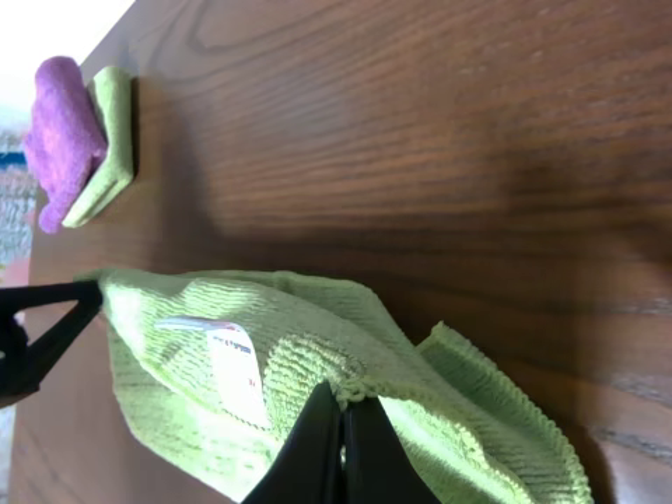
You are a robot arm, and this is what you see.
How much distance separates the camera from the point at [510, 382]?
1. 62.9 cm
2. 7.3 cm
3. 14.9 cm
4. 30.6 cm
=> 3.
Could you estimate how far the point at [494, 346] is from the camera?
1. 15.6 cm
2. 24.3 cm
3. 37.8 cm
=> 1.
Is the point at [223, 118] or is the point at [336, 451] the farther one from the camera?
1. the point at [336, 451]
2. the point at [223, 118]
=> 2.
